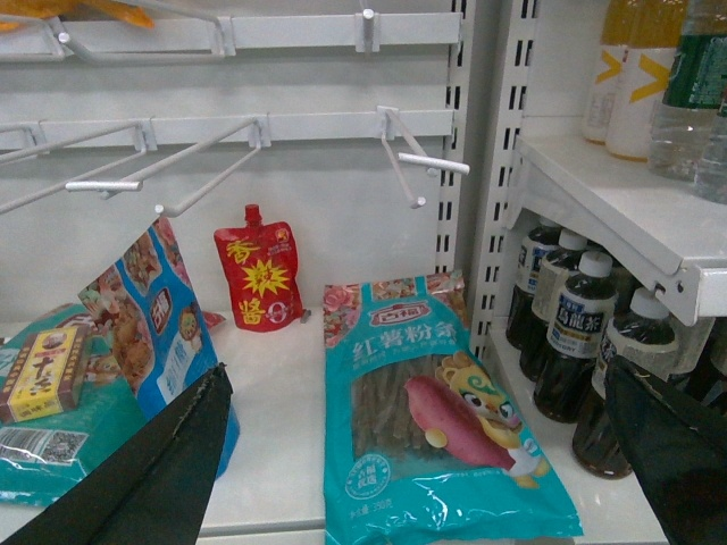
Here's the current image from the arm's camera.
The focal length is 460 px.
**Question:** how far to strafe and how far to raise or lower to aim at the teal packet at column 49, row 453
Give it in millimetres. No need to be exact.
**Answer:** About 282 mm left and 252 mm down.

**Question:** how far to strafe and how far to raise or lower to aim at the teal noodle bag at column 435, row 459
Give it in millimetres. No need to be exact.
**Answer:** About 46 mm right and 260 mm down.

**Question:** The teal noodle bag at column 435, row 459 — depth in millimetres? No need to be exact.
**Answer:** Maybe 391 mm.

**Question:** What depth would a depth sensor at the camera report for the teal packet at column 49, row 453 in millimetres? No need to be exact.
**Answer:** Estimated at 386 mm.

